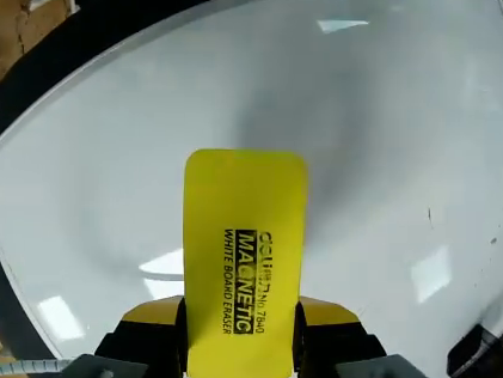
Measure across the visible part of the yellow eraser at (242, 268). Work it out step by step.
Real size: about 4.3 cm
Opposite edges: (184, 266), (300, 270)
Size in the image = sqrt((300 - 184)^2 + (270 - 266)^2) = 116 px
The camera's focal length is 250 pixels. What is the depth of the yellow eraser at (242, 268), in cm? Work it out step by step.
Depth = focal length * real size / size in the image = 250 * 4.3 / 116 = 9.3 cm
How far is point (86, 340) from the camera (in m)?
0.200
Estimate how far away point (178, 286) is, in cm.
19.1
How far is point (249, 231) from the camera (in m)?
0.089
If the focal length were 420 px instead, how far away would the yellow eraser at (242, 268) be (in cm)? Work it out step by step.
Depth = focal length * real size / size in the image = 420 * 4.3 / 116 = 15.6 cm
